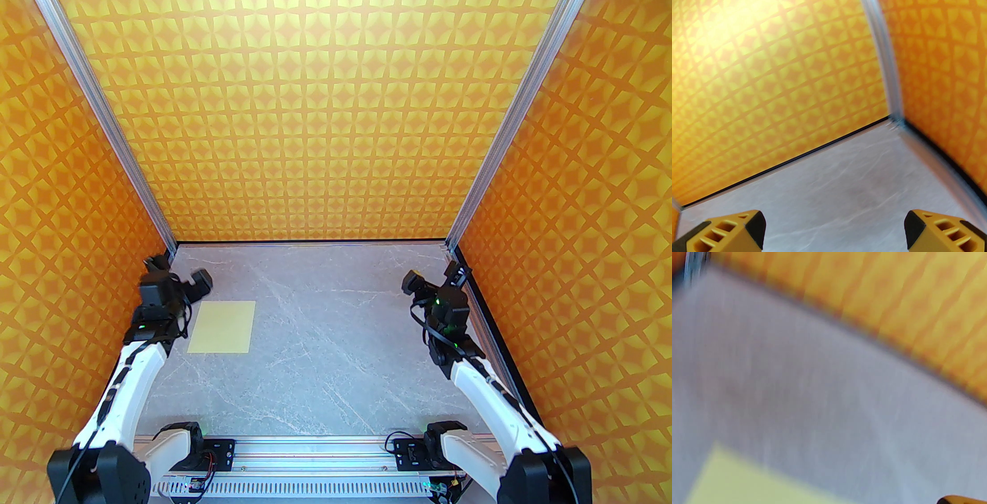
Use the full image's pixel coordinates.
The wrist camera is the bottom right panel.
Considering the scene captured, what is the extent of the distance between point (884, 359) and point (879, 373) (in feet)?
0.120

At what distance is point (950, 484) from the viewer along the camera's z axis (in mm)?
429

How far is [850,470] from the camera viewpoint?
37.3 centimetres

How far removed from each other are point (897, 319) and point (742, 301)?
10.43 inches

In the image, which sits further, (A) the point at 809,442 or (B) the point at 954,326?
(B) the point at 954,326

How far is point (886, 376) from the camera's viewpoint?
1.620 feet

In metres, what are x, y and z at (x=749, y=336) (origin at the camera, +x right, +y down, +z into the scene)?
(-0.115, -0.059, 0.419)

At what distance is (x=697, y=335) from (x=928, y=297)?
364 mm

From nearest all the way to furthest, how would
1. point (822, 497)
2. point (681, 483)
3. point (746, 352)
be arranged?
point (681, 483), point (822, 497), point (746, 352)

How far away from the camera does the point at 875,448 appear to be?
40.7 cm

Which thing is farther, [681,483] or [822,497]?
[822,497]

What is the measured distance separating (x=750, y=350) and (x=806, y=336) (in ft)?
0.320

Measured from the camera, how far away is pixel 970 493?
1.428 feet

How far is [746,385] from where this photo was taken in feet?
1.233

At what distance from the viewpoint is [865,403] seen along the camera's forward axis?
0.443 meters

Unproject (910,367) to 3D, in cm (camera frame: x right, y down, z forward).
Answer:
(15.0, -1.8, 53.5)

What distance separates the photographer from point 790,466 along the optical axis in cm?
34.3
